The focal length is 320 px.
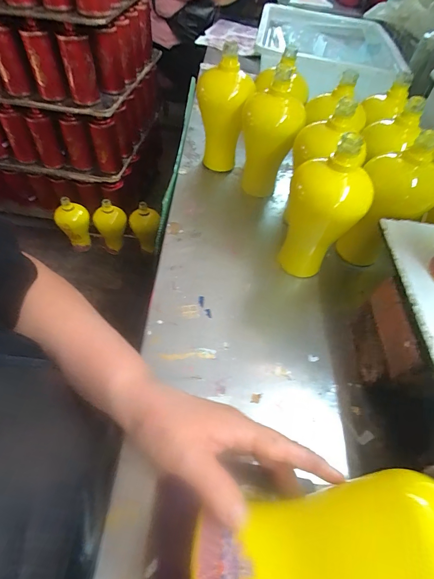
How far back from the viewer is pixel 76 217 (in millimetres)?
1121

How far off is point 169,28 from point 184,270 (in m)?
1.281

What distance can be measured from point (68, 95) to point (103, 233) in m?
0.428

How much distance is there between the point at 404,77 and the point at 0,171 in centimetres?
131.5

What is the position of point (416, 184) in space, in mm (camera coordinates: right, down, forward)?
(269, -142, 430)

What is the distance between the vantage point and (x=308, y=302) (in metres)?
0.495

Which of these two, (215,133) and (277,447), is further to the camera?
(215,133)

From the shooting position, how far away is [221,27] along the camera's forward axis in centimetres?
120.8

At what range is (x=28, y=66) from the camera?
35.40 inches

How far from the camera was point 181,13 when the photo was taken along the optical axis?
1.284m

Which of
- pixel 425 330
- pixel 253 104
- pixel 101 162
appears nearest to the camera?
pixel 425 330

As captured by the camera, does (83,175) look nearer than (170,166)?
Yes

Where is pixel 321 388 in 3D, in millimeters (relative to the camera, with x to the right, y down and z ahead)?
(133, 125, 404)

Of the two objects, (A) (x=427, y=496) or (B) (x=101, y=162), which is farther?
(B) (x=101, y=162)

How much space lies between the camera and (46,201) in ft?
4.250

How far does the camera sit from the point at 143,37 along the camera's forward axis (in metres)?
1.102

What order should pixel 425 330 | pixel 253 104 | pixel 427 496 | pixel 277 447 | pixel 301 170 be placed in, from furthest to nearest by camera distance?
pixel 253 104
pixel 301 170
pixel 425 330
pixel 277 447
pixel 427 496

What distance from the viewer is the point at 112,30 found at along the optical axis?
3.006ft

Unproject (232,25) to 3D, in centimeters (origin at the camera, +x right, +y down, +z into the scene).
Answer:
(6.0, -100.5, 121.7)

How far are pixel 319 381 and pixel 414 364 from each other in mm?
119

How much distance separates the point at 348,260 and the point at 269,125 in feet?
0.860

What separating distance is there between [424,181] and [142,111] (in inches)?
47.21

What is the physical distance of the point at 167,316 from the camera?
0.444 metres
